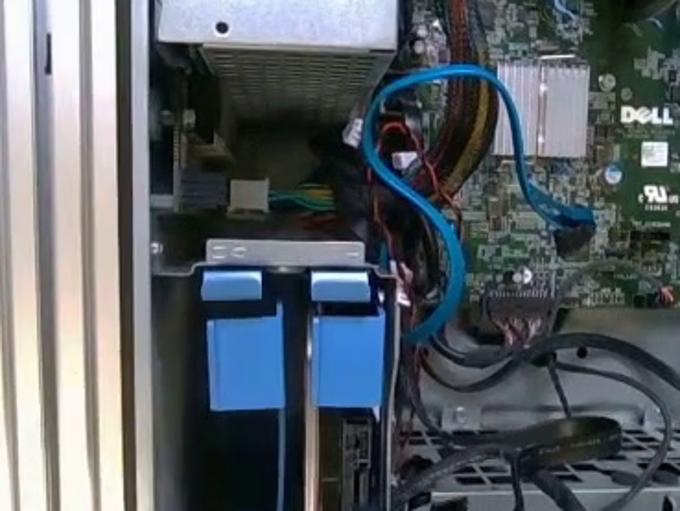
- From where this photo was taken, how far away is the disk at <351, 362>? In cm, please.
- 20.6 cm
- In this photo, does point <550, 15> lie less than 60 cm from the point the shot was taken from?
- Yes
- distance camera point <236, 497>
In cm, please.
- 31.2 cm
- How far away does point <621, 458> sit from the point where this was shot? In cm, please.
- 31.2 cm
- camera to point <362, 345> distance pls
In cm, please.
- 20.6 cm
